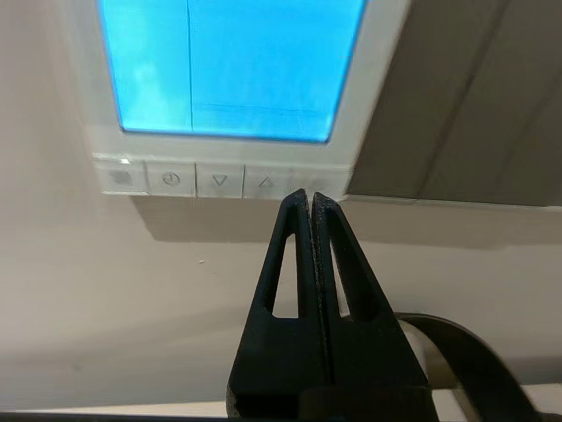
The spot at pixel (361, 157) nearer to the lens than the spot at pixel (287, 79)? Return a boolean.
False
Range to the spot at pixel (497, 87)?
Approximately 123 mm.
Am I right that the spot at pixel (438, 36) is closer to the camera than the spot at pixel (427, 248), or not? Return a boolean.
True
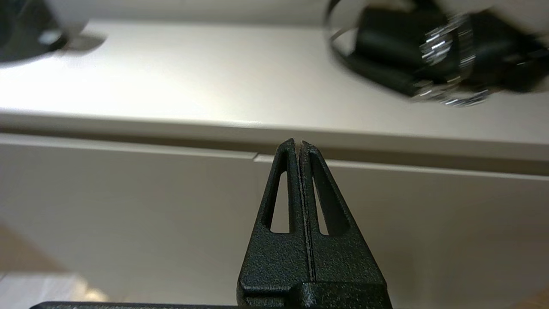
The spot at pixel (62, 287) nearer to the lens than the spot at pixel (60, 88)? Return a boolean.
False
Range to the spot at pixel (496, 206)?
Approximately 342 mm.
Am I right that the spot at pixel (257, 35) is closer to the camera than the spot at pixel (30, 121), or not? Return a boolean.
False
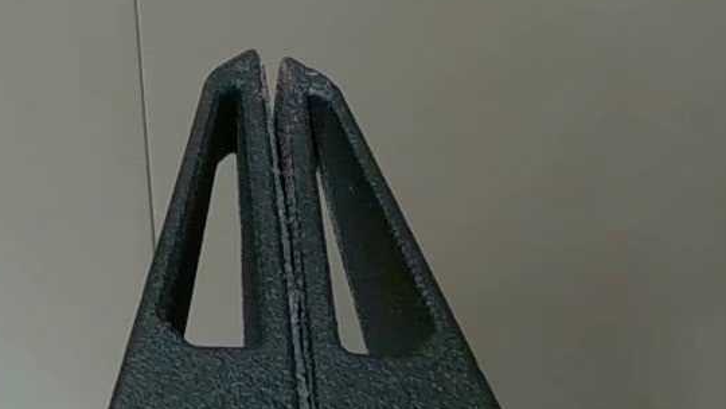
The spot at pixel (113, 123) nearer to the lens than the spot at pixel (714, 245)? Return a boolean.
True
Range to the spot at pixel (81, 378)?
Approximately 515 mm.
Am I right that the spot at pixel (42, 254) is closer to the camera than the spot at pixel (114, 150), or not? Return a boolean.
False
